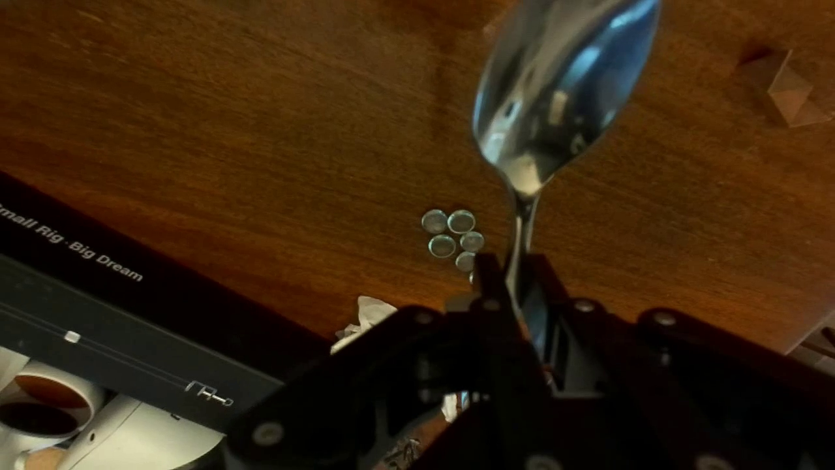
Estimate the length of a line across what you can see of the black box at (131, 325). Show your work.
Real size ≈ 10.3 cm
Endpoints: (102, 384), (166, 257)
Size in pixels = √((166 − 102)² + (384 − 257)²) = 142 px
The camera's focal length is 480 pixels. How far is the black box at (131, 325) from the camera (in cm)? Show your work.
Distance from the camera = focal length × real size / size in pixels = 480 × 10.3 / 142 = 34.8 cm
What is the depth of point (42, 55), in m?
0.29
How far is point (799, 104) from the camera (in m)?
0.32
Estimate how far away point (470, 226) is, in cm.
36.5
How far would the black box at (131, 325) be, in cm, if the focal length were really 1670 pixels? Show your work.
Distance from the camera = focal length × real size / size in pixels = 1670 × 10.3 / 142 = 121.1 cm
